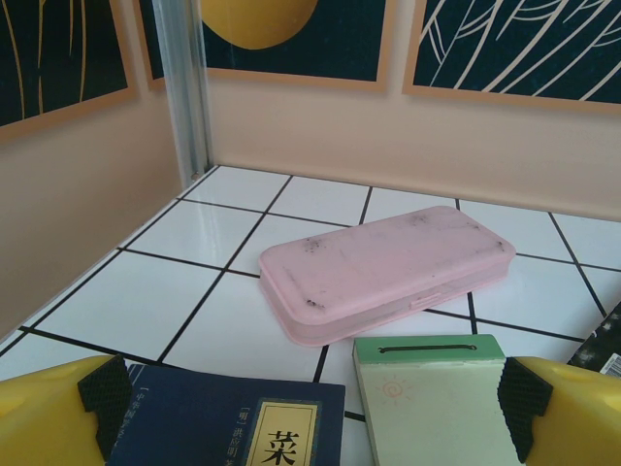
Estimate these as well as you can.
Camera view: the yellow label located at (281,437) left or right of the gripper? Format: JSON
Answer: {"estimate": "left"}
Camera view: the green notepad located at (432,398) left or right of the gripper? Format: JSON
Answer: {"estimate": "right"}
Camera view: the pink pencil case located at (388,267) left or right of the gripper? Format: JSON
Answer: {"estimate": "right"}
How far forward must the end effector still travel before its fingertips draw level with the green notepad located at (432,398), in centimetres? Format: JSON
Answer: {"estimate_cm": 8.2}
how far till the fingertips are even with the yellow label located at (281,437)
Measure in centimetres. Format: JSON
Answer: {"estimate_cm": 5.9}
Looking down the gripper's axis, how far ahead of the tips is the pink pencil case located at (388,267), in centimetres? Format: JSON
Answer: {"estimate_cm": 17.8}
